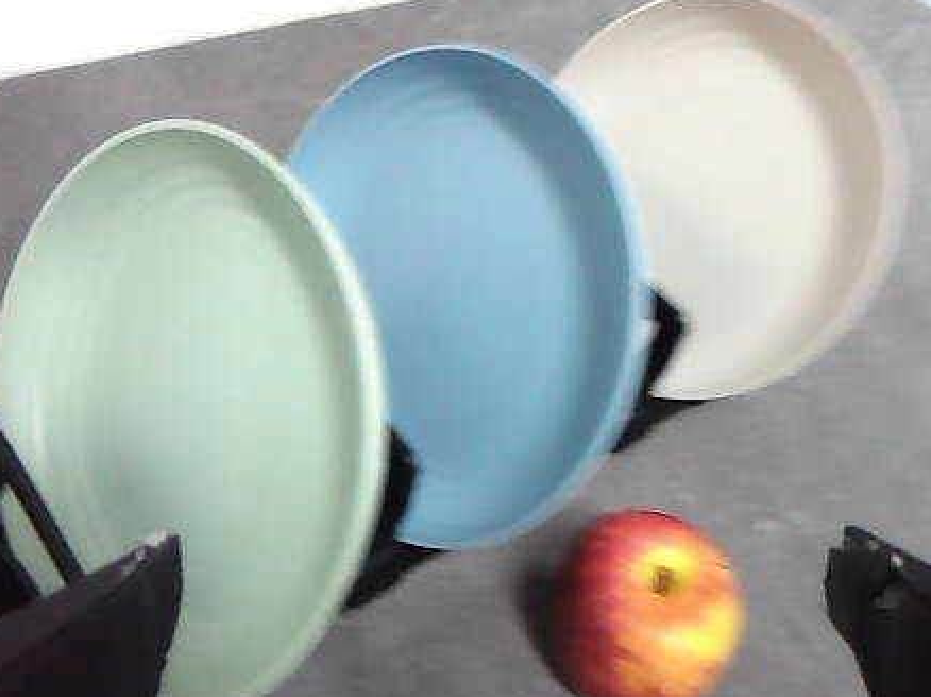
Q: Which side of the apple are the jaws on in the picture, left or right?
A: Left.
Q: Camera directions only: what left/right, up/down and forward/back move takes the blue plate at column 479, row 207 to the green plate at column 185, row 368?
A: 110 millimeters to the left; 68 millimeters down; 38 millimeters back.
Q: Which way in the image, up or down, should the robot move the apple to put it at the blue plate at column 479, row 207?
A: Up.
